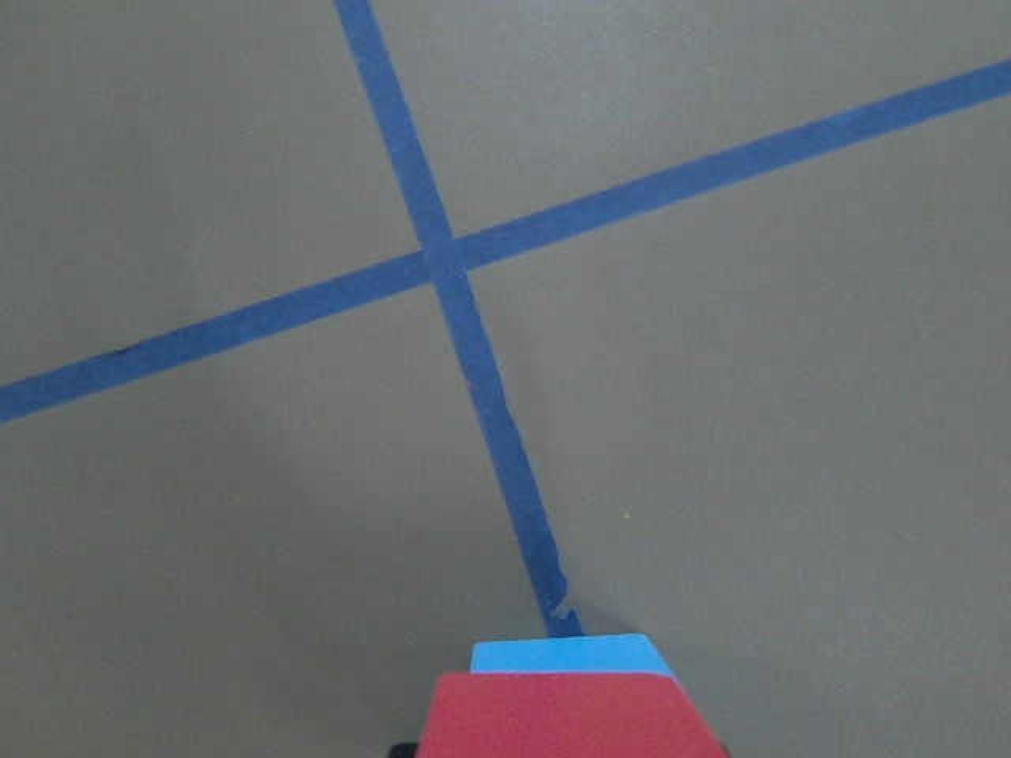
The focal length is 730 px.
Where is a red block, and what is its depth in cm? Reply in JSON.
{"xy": [572, 714], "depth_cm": 13.8}
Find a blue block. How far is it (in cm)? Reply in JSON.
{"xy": [566, 652], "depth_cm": 19.4}
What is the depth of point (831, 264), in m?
0.21
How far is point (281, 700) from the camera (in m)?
0.20
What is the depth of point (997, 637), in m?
0.21
